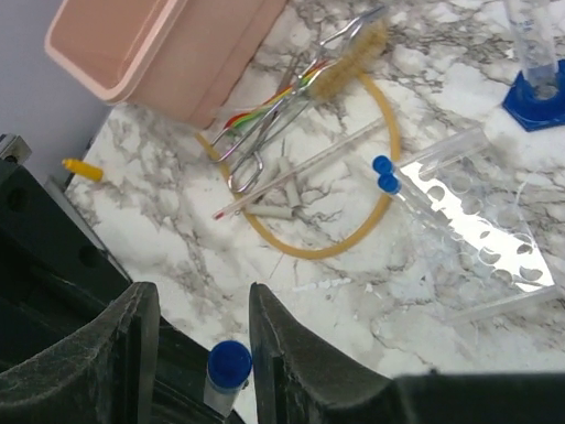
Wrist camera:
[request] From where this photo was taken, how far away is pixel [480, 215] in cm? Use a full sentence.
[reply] The distance from the camera to pixel [480, 215] is 39.5 centimetres.
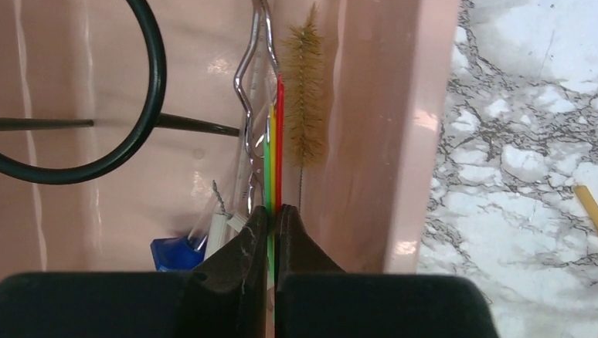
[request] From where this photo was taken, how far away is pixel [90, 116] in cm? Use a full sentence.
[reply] The distance from the camera to pixel [90, 116] is 23.5 centimetres.
